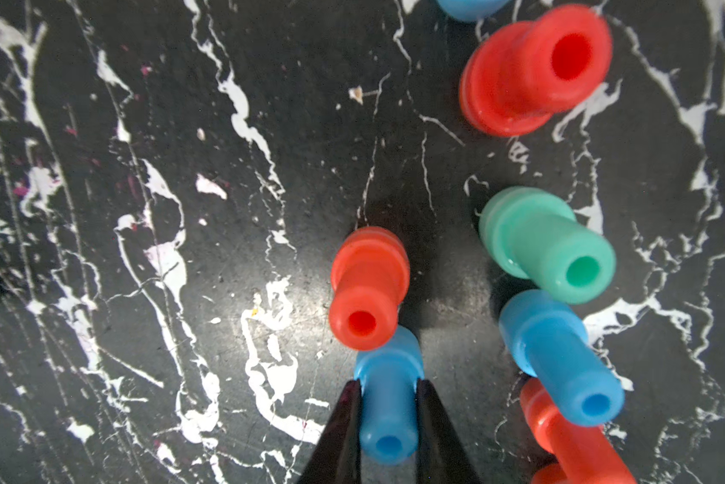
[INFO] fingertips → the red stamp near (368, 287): 1.8 in
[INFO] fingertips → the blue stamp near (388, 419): 0.5 in
